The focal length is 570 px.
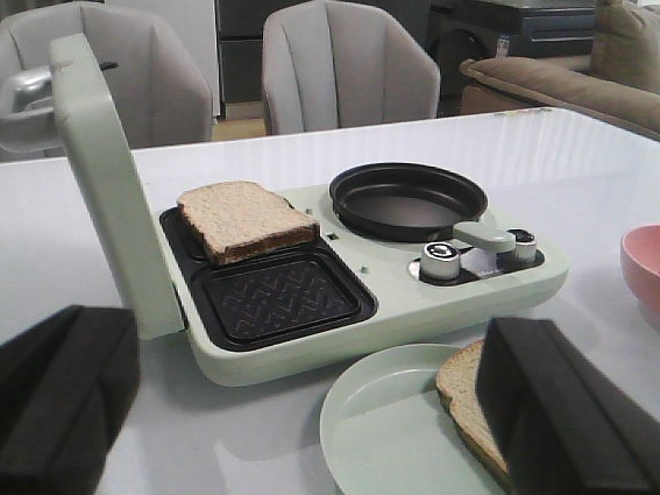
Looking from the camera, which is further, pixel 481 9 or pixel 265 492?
pixel 481 9

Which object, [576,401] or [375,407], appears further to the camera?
[375,407]

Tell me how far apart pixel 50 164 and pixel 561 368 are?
878 millimetres

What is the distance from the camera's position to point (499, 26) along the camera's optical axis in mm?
2136

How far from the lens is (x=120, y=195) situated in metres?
0.308

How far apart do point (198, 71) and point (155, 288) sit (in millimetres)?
1015

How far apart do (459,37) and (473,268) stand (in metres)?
2.025

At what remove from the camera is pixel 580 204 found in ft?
2.552

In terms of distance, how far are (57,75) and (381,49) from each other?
3.976ft

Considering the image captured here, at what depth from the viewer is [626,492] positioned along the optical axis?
70mm

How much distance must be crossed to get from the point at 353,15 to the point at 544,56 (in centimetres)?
106.1

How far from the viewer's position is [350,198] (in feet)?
2.073

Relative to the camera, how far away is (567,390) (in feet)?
0.286

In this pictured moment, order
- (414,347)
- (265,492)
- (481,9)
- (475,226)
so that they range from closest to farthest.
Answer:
1. (265,492)
2. (414,347)
3. (475,226)
4. (481,9)

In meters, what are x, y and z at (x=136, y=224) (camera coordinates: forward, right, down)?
(0.319, -0.109, -0.013)

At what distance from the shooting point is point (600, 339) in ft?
1.719

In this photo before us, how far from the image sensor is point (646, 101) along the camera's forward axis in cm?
149.1

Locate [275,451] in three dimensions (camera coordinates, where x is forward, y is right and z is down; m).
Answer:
(0.402, -0.038, 0.140)

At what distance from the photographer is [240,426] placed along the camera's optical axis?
418mm

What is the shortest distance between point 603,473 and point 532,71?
1911mm

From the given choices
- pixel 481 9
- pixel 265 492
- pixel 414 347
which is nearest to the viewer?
pixel 265 492

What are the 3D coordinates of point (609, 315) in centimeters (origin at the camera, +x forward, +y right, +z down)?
(55.8, 26.6, 6.4)

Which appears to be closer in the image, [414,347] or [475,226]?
[414,347]
